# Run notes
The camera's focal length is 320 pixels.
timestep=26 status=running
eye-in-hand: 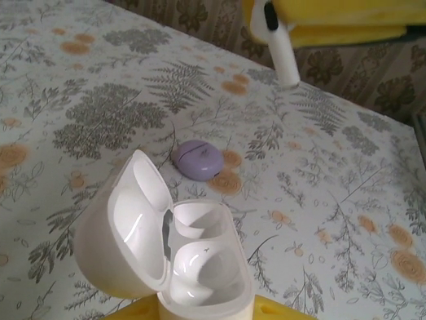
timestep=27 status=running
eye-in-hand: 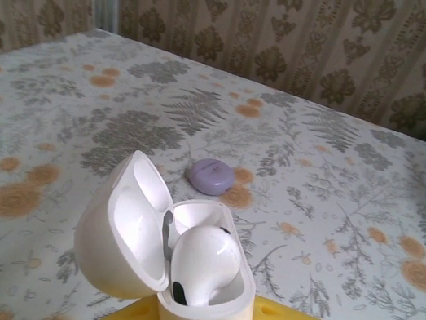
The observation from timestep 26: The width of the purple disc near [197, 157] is 48 millimetres.
